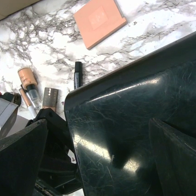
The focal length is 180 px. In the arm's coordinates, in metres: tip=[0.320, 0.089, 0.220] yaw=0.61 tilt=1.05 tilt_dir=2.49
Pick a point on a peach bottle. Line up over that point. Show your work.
Peach bottle: at (27, 78)
Where the gripper would land: (112, 122)
Error right in the image ≈ -0.319 m
Error up in the image ≈ 0.112 m
Image right, in the arm's axes = (cos(yaw), sin(yaw)) = (cos(0.61), sin(0.61)) = (0.820, 0.573)
Image up, in the arm's axes = (-sin(yaw), cos(yaw)) = (-0.573, 0.820)
Move = error right × image right + error up × image up = -0.319 × (0.820, 0.573) + 0.112 × (-0.573, 0.820) = (-0.326, -0.091) m
New position = tip + move = (0.320, 0.089) + (-0.326, -0.091) = (-0.006, -0.002) m
Distance to move = √((-0.326)² + (-0.091)²) = 0.338 m
Lined up to begin with (within 0.02 m)? 0.338 ≥ 0.02, so no
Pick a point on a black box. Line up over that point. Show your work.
Black box: at (164, 103)
Where the gripper would land: (112, 122)
Error right in the image ≈ 0.049 m
Error up in the image ≈ 0.016 m
Image right, in the arm's axes = (cos(yaw), sin(yaw)) = (cos(0.61), sin(0.61)) = (0.820, 0.573)
Image up, in the arm's axes = (-sin(yaw), cos(yaw)) = (-0.573, 0.820)
Move = error right × image right + error up × image up = 0.049 × (0.820, 0.573) + 0.016 × (-0.573, 0.820) = (0.031, 0.041) m
New position = tip + move = (0.320, 0.089) + (0.031, 0.041) = (0.351, 0.130) m
Distance to move = √(0.031² + 0.041²) = 0.051 m
Lined up to begin with (within 0.02 m)? 0.051 ≥ 0.02, so no
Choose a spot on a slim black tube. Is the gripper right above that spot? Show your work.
Slim black tube: at (78, 73)
Where the gripper would land: (112, 122)
Error right in the image ≈ -0.166 m
Error up in the image ≈ 0.106 m
Image right, in the arm's axes = (cos(yaw), sin(yaw)) = (cos(0.61), sin(0.61)) = (0.820, 0.573)
Image up, in the arm's axes = (-sin(yaw), cos(yaw)) = (-0.573, 0.820)
Move = error right × image right + error up × image up = -0.166 × (0.820, 0.573) + 0.106 × (-0.573, 0.820) = (-0.197, -0.008) m
New position = tip + move = (0.320, 0.089) + (-0.197, -0.008) = (0.123, 0.081) m
Distance to move = √((-0.197)² + (-0.008)²) = 0.197 m
Lined up (within 0.02 m)? 0.197 ≥ 0.02, so no
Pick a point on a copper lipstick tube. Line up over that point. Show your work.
Copper lipstick tube: at (51, 98)
Where the gripper would land: (112, 122)
Error right in the image ≈ -0.243 m
Error up in the image ≈ 0.057 m
Image right, in the arm's axes = (cos(yaw), sin(yaw)) = (cos(0.61), sin(0.61)) = (0.820, 0.573)
Image up, in the arm's axes = (-sin(yaw), cos(yaw)) = (-0.573, 0.820)
Move = error right × image right + error up × image up = -0.243 × (0.820, 0.573) + 0.057 × (-0.573, 0.820) = (-0.232, -0.092) m
New position = tip + move = (0.320, 0.089) + (-0.232, -0.092) = (0.088, -0.003) m
Distance to move = √((-0.232)² + (-0.092)²) = 0.250 m
Lined up to begin with (within 0.02 m)? 0.250 ≥ 0.02, so no
